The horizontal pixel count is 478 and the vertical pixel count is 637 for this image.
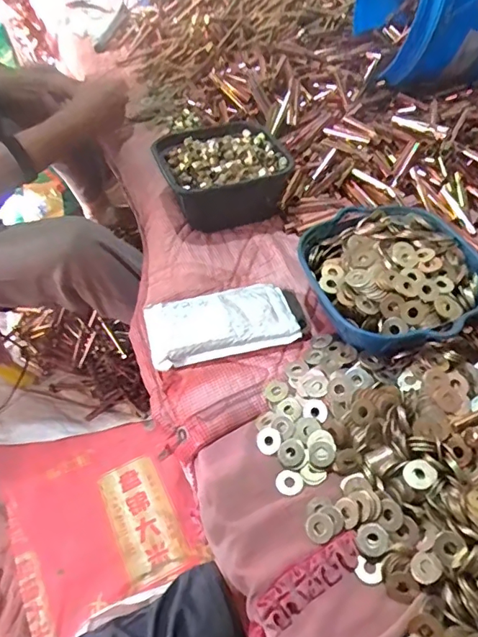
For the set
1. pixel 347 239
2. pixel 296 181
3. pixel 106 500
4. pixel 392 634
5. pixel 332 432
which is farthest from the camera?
pixel 106 500

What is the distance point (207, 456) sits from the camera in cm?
48.8

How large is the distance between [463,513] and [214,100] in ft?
2.447

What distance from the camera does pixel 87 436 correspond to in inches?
40.00

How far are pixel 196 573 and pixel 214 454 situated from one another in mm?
157

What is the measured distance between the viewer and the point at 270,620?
391 millimetres

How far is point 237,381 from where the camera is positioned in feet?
1.728

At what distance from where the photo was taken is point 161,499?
35.96 inches

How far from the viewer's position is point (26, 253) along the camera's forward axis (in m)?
0.733

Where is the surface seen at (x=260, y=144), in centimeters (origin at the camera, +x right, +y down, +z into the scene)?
(3.0, -24.8, 70.7)

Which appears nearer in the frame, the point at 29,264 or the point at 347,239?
the point at 347,239

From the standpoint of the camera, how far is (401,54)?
75.7cm

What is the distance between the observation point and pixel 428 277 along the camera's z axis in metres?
0.523

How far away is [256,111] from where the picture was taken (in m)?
0.838

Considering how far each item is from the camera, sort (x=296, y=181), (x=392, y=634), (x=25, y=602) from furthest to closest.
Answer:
(x=25, y=602) → (x=296, y=181) → (x=392, y=634)

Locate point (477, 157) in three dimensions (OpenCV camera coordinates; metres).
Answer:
(0.347, -0.234, 0.724)

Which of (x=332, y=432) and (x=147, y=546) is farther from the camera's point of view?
(x=147, y=546)

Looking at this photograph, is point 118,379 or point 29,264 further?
point 118,379

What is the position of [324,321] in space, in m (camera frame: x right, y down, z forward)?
(0.099, 0.003, 0.580)

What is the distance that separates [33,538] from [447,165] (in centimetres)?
91.5

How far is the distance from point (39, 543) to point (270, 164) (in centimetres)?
75.1

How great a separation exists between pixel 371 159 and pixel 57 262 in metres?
0.493

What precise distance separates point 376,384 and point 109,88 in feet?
2.272
